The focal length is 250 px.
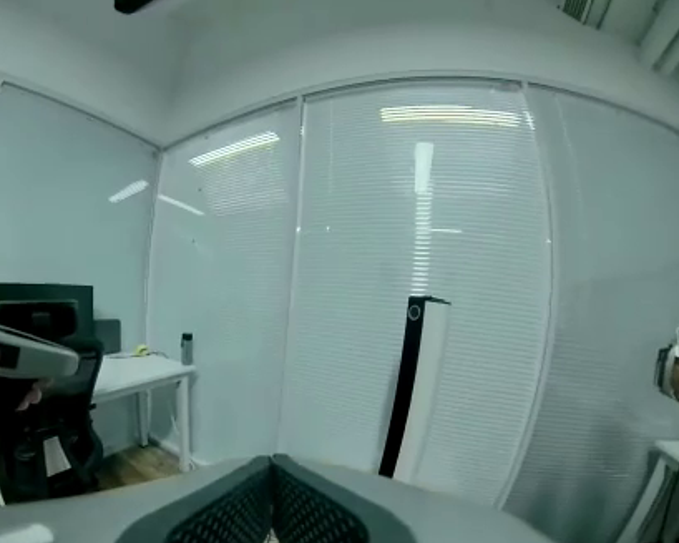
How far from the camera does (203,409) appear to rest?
3.979ft

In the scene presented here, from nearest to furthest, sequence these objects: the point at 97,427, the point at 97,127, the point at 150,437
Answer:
the point at 97,427, the point at 97,127, the point at 150,437

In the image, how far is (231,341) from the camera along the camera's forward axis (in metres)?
1.244

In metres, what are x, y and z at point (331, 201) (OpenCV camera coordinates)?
(-0.033, -0.339, 1.252)

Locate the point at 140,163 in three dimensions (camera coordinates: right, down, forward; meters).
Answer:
(-1.370, -0.883, 1.466)

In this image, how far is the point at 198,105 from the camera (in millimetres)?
1619

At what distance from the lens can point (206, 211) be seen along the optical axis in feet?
4.662

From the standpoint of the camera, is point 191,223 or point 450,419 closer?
point 450,419

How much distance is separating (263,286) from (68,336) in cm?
90.4

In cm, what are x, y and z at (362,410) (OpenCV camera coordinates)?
(13.1, 62.2, 104.5)

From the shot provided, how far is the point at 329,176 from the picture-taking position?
1.276 meters

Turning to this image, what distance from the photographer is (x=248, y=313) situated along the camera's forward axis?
4.106ft

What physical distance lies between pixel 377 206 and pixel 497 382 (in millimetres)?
907

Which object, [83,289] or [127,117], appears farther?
[127,117]

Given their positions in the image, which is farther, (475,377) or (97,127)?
(97,127)

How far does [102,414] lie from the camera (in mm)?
989

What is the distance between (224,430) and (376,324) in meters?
1.068

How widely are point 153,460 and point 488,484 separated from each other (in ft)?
6.591

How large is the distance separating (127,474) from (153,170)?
86.57 inches

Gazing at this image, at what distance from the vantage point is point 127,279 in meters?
1.328

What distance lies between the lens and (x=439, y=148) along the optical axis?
3.853 ft

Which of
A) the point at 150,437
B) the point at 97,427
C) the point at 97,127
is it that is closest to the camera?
the point at 97,427

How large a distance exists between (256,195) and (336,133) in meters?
0.530
